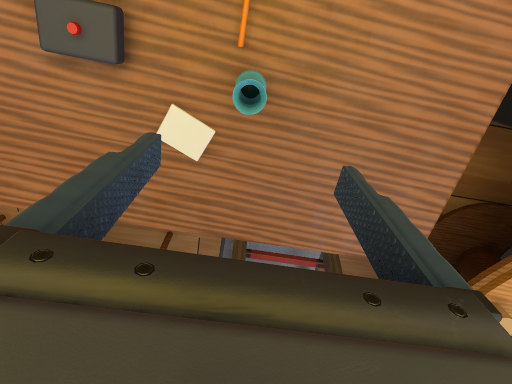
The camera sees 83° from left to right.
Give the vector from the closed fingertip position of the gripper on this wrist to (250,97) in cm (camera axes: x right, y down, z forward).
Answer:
(-0.8, -16.5, 35.1)

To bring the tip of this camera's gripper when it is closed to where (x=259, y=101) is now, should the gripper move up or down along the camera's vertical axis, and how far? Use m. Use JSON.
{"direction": "up", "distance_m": 0.122}

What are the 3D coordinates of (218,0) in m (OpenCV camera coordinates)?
(-0.064, -0.327, 0.490)

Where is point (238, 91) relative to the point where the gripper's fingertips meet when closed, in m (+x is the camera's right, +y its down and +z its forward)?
(-0.024, -0.134, 0.230)

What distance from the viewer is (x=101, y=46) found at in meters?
0.48

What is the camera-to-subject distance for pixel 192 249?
171.9 centimetres

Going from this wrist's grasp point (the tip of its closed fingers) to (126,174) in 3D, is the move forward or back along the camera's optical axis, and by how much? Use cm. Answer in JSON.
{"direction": "back", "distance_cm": 6.3}

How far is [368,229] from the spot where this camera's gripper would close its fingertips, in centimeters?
9.1

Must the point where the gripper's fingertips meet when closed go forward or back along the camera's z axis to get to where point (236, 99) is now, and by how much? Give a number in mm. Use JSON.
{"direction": "forward", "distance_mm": 232}

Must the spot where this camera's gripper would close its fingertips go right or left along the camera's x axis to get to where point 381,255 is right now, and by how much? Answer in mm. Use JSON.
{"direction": "right", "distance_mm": 63}

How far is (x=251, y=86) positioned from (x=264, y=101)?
131 millimetres

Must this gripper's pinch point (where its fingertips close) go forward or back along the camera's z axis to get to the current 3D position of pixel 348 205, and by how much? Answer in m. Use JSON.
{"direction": "back", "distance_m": 0.021}

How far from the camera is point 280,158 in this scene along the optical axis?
618 mm

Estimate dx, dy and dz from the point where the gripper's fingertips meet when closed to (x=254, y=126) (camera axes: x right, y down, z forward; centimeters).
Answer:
(0.0, -11.5, 37.9)

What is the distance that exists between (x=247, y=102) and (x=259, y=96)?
0.02 metres

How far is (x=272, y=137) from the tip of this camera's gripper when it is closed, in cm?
40.3

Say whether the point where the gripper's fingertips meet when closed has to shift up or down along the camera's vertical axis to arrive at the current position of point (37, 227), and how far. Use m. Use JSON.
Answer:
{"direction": "down", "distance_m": 0.030}

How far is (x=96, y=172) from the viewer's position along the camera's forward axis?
0.13 meters

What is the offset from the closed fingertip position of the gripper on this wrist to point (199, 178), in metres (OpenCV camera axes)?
(-0.123, -0.011, 0.431)
